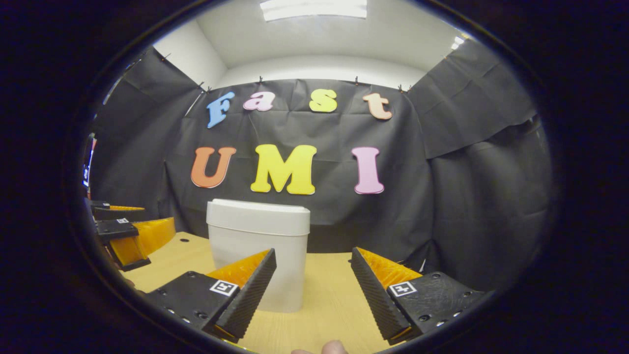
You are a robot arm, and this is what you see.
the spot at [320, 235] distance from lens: 29.4 inches
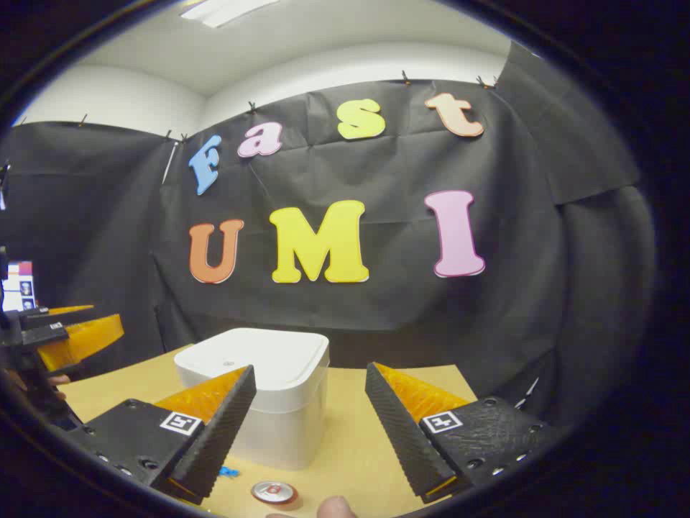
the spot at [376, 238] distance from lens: 27.9 inches
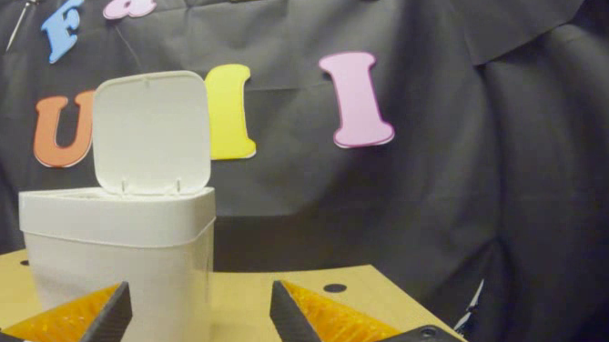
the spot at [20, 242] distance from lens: 24.8 inches
